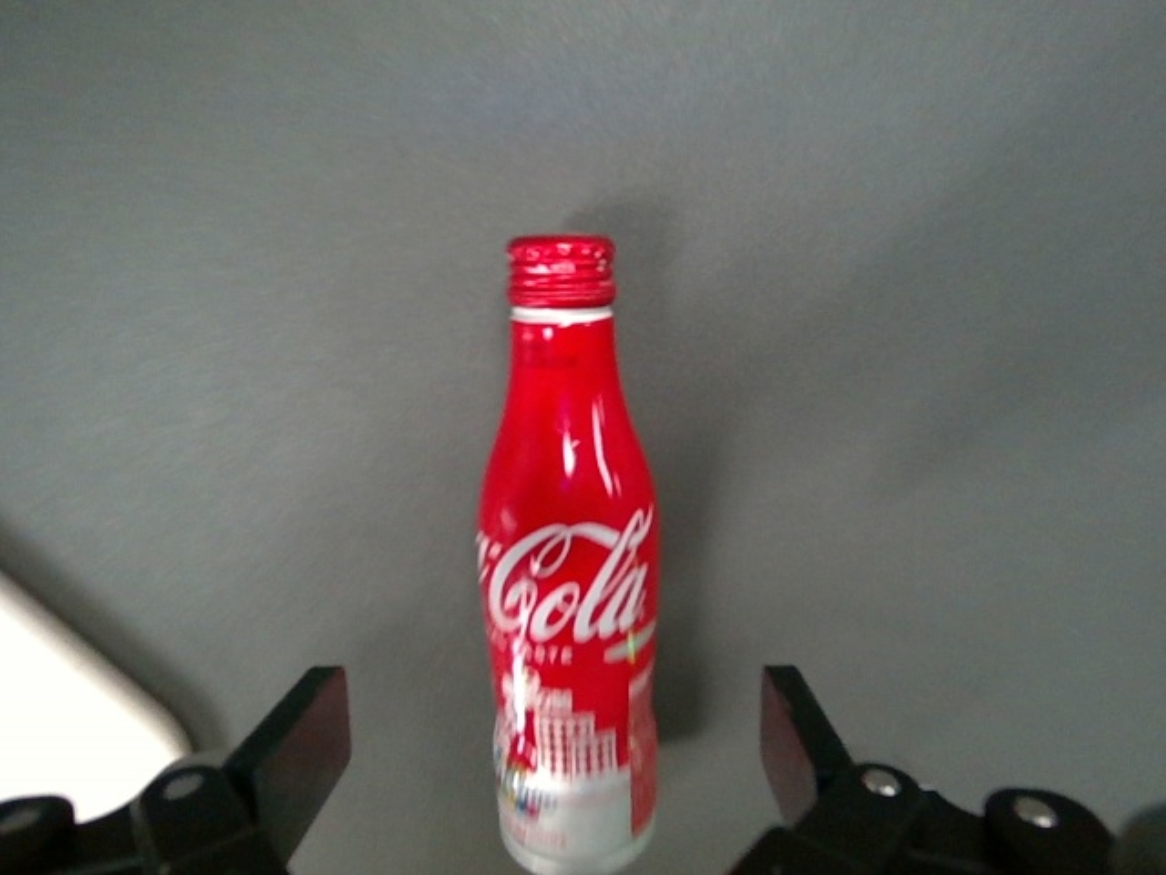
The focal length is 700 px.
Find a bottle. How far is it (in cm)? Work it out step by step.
Position in the image: (569, 536)
Edge pixels: (478, 555), (656, 555)
Size in pixels = 656 − 478 = 178 px
Actual size ≈ 4.6 cm
Distance from the camera = focal length × actual size / size in pixels = 700 × 4.6 / 178 = 18.1 cm
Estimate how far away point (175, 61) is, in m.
0.189
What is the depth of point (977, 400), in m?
0.219
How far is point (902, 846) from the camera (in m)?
0.083
